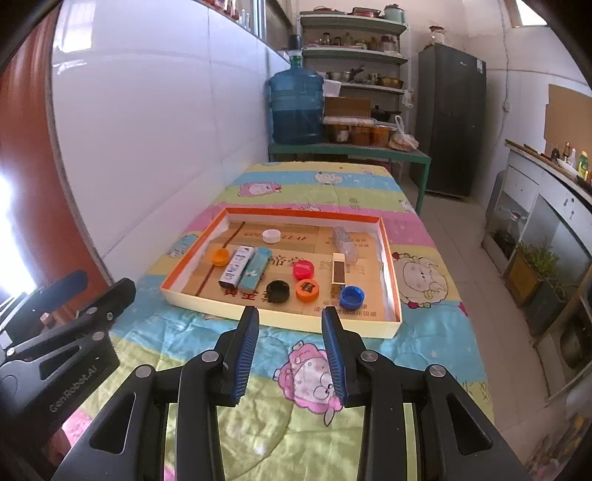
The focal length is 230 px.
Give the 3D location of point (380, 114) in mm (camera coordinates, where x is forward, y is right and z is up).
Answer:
(1754, 835, 1318)

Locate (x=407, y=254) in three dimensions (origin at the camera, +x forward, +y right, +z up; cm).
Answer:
(35.7, 19.9, -0.1)

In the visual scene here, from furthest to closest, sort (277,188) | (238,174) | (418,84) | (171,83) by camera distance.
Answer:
(418,84) → (238,174) → (277,188) → (171,83)

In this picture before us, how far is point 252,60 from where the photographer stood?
667mm

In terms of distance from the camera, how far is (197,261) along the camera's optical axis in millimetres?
348

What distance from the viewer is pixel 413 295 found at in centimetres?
28.5

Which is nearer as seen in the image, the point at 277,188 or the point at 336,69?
the point at 277,188

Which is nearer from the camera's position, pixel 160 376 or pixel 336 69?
pixel 160 376

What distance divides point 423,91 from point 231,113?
6.157ft

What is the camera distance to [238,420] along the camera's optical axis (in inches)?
6.70

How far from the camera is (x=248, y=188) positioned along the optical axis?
60.4 centimetres

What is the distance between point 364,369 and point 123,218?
376 millimetres

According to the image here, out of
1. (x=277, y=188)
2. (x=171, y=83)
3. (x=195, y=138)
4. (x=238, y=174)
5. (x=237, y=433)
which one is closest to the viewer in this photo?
(x=237, y=433)

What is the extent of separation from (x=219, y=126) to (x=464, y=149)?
2103 millimetres

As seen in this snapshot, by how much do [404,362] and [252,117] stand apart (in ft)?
2.994

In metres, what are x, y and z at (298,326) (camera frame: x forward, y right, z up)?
(0.246, 0.007, -0.081)

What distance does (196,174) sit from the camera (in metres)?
0.483

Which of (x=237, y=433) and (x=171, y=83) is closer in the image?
(x=237, y=433)

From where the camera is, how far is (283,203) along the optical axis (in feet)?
1.689

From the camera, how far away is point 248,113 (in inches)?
28.96

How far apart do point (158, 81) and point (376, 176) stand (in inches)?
25.71

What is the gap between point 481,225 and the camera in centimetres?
142.1

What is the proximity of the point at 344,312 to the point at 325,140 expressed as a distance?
40.11 inches
